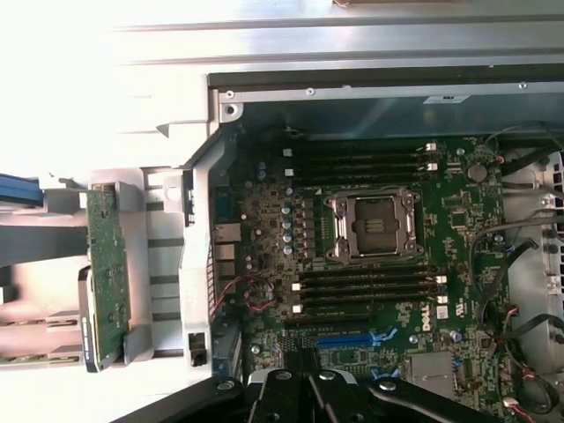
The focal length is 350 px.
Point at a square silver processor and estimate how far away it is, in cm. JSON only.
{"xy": [374, 220], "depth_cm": 36.3}
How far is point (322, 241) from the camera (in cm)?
36.3
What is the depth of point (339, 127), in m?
0.332
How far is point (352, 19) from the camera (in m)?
0.394
